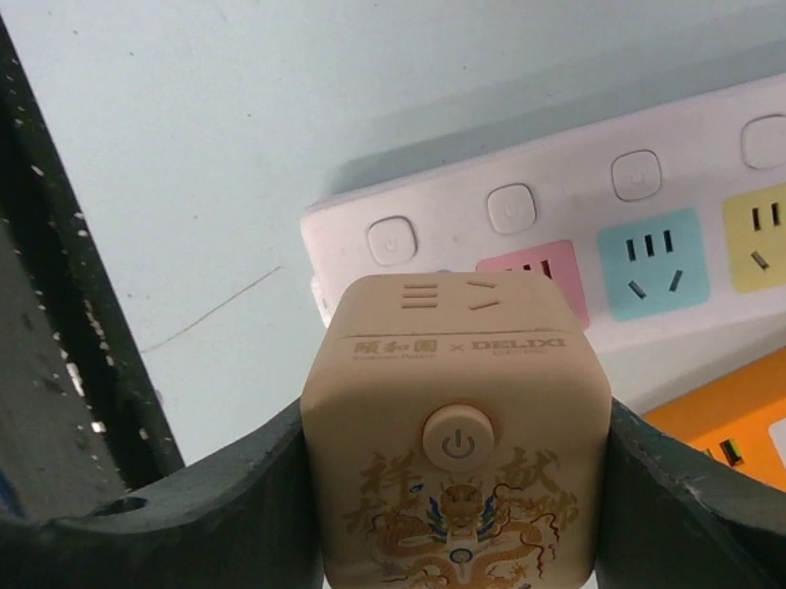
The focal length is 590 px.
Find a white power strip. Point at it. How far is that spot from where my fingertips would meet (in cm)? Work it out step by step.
Where the fingertips would meet: pixel (458, 391), depth ≈ 14.9 cm
White power strip: pixel (694, 221), depth ≈ 19.3 cm
Forward = object depth - fingertip depth = 19.3 - 14.9 = 4.4 cm
Right of the fingertips ≈ 7.8 cm
Down from the fingertips ≈ -5.1 cm
Total distance = sqrt(forward^2 + right^2 + down^2) = sqrt(4.4^2 + 7.8^2 + (-5.1)^2) = 10.3 cm
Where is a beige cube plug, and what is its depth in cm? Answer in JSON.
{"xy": [458, 432], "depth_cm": 10.1}
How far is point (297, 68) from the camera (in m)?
0.213
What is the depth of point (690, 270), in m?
0.198
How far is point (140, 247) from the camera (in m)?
0.238
